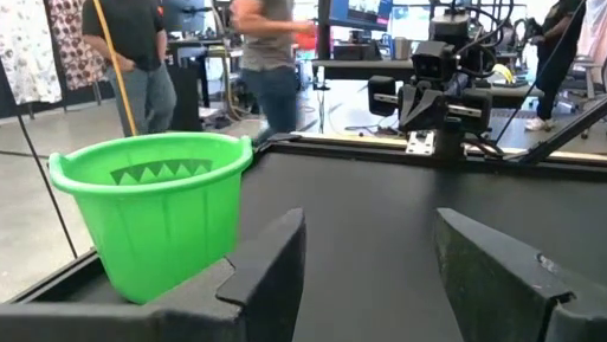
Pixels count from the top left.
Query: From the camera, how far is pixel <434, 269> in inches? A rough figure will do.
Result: 16 inches
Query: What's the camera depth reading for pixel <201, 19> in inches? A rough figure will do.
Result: 171 inches
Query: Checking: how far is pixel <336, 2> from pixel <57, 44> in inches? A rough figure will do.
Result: 167 inches
